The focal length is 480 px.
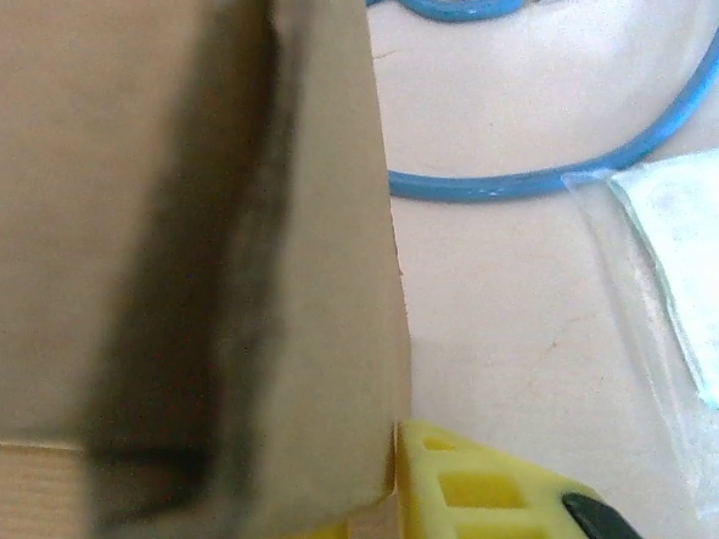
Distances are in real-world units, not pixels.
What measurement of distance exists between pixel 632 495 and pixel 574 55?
0.590 ft

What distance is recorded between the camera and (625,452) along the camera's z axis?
148 mm

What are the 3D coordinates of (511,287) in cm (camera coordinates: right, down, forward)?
(5.6, 0.7, 17.4)

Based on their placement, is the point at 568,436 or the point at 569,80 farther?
the point at 569,80

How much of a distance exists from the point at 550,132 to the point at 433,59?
6.5cm

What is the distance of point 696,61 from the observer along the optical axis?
20.2cm

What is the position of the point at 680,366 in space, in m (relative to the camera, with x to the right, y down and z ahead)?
(0.107, 0.032, 0.155)

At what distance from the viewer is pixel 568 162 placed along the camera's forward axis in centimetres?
19.1

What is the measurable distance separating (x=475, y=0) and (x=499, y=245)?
127mm

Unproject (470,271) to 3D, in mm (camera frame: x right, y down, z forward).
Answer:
(41, 1, 178)

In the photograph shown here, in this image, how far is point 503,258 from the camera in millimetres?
179

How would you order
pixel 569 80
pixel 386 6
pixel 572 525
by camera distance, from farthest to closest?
1. pixel 386 6
2. pixel 569 80
3. pixel 572 525

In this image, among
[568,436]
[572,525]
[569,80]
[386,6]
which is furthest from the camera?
[386,6]

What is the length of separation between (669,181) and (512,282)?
0.07 meters

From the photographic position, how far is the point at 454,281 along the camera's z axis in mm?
178

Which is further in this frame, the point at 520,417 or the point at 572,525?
the point at 520,417

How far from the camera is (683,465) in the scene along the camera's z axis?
144mm

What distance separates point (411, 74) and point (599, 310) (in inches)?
5.19

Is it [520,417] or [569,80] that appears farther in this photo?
[569,80]

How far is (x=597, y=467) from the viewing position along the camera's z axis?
0.484 ft

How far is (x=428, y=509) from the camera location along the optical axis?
61 mm

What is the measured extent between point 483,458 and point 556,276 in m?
0.12

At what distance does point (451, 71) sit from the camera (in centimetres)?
21.7
